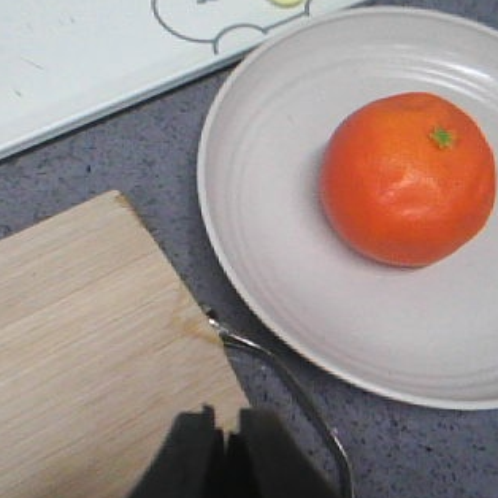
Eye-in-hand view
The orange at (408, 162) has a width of 6.8 centimeters.
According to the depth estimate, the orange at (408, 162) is 30.2 centimeters from the camera.
